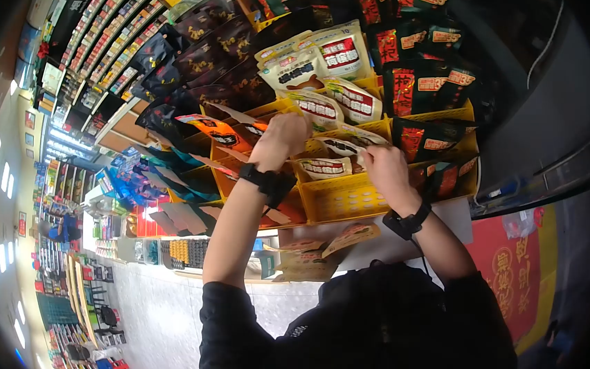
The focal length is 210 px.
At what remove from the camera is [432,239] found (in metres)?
0.307

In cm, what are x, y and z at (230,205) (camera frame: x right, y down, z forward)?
(-9.9, 3.2, 31.5)

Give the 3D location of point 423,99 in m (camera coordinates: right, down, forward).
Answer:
(0.298, -0.194, 0.397)

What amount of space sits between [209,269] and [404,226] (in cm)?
35.4

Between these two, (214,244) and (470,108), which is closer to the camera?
(214,244)

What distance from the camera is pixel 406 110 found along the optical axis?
0.445 meters

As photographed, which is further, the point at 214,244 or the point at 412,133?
the point at 412,133

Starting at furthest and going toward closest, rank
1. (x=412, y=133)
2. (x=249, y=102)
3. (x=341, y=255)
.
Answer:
(x=341, y=255)
(x=249, y=102)
(x=412, y=133)

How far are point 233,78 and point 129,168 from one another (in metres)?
0.592

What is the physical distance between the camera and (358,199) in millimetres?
656

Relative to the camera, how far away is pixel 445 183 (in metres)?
0.437

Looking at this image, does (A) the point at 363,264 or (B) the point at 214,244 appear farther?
(A) the point at 363,264

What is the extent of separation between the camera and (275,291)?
1527 mm

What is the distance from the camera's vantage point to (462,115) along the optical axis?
402 millimetres

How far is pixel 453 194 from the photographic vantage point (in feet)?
1.620

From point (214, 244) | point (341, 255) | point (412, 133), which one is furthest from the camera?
point (341, 255)

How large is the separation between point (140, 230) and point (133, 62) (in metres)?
0.807

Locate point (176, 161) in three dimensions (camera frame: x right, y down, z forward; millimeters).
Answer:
(-396, -74, 627)

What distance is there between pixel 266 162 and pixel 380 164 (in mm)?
194

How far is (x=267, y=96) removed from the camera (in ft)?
1.893

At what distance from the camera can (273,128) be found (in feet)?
1.183

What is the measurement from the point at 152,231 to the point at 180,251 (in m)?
0.260

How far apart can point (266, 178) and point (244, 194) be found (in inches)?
1.72
